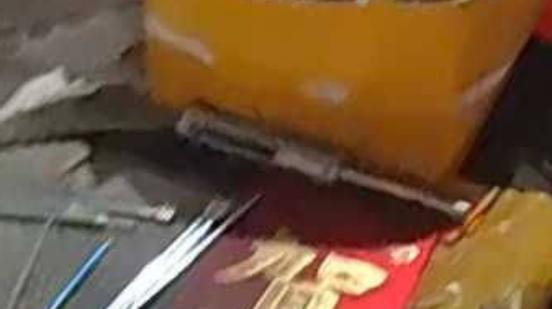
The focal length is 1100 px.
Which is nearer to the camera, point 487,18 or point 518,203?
point 487,18

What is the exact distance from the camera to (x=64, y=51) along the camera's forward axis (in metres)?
0.56

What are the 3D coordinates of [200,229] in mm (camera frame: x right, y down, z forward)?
(-32, 32, 471)

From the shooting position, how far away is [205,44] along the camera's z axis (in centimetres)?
48.7

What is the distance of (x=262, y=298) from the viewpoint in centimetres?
44.0

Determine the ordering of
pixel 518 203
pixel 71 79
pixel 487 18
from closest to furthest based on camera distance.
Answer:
pixel 487 18 → pixel 518 203 → pixel 71 79

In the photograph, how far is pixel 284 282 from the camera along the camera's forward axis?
44.7 cm

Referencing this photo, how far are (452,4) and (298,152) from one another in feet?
0.34

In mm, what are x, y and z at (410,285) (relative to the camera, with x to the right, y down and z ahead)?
(55, 54, 450)

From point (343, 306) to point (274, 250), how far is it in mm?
40

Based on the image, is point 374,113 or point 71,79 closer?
point 374,113

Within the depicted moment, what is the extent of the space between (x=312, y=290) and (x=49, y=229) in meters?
0.12

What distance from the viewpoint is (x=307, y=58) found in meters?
0.46

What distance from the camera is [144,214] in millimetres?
477

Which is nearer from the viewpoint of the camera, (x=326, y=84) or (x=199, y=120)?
(x=326, y=84)

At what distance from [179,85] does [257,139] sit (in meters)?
0.05

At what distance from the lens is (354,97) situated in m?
0.46

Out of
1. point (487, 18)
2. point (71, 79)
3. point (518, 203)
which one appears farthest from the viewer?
point (71, 79)

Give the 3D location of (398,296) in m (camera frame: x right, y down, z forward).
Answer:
(0.050, 0.058, 0.447)

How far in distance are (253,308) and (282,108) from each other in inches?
3.72

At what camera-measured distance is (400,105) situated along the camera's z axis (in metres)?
0.45

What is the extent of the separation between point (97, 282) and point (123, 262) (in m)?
0.01

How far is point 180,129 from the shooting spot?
1.700ft
